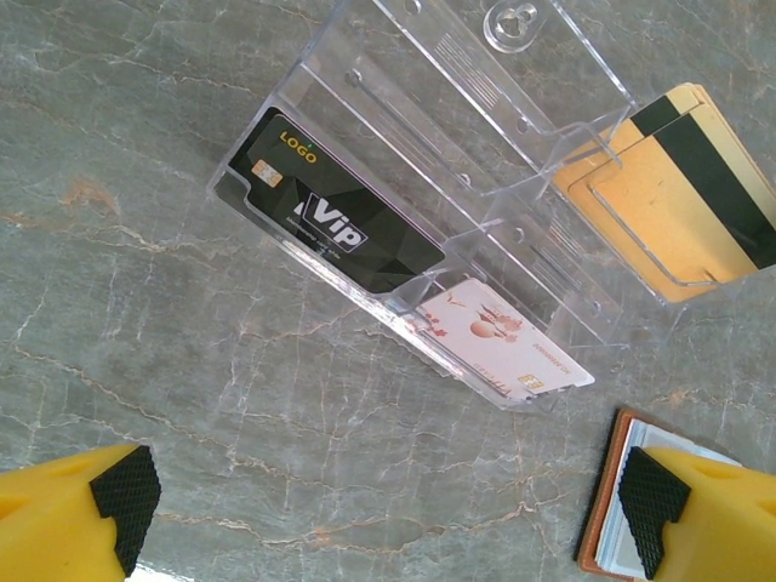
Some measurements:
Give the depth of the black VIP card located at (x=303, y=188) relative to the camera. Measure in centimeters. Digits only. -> 18.6
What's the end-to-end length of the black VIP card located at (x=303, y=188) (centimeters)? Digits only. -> 8.6
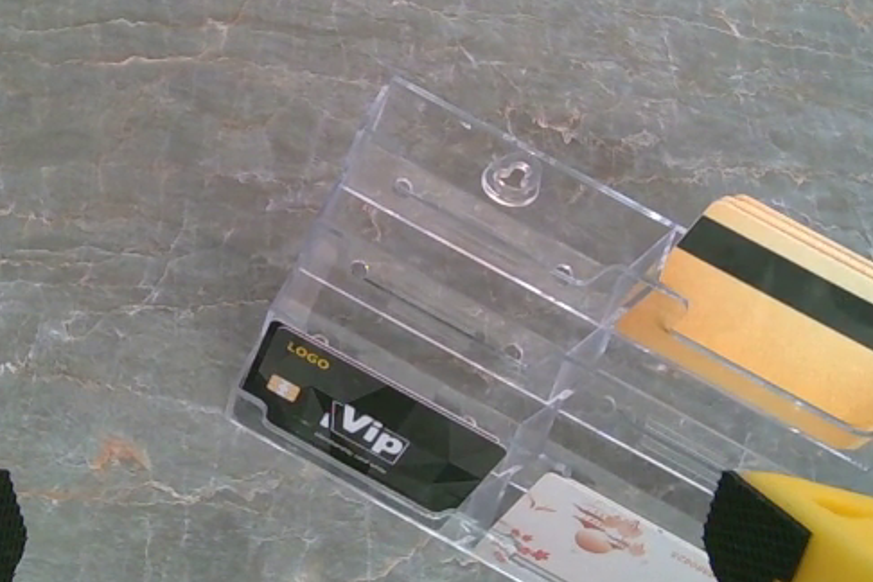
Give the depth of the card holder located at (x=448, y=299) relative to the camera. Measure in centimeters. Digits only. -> 27.3
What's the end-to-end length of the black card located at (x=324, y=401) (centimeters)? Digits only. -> 8.8
